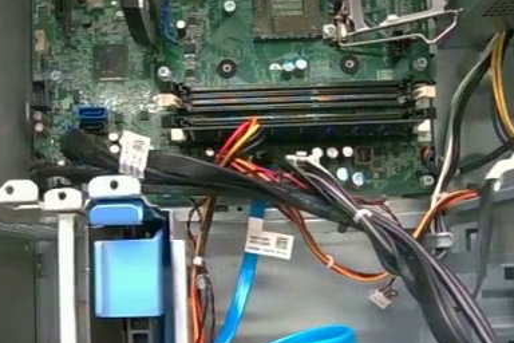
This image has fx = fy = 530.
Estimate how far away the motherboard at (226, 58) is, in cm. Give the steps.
Physical size ≈ 24.2 cm
Edge pixels: (34, 58), (430, 58)
Size in the image = 430 - 34 = 396 px
Distance from the camera = focal length × physical size / size in the image = 530 × 24.2 / 396 = 32.4 cm
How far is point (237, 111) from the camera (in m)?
0.315
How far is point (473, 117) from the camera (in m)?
0.325
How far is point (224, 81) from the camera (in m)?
0.324
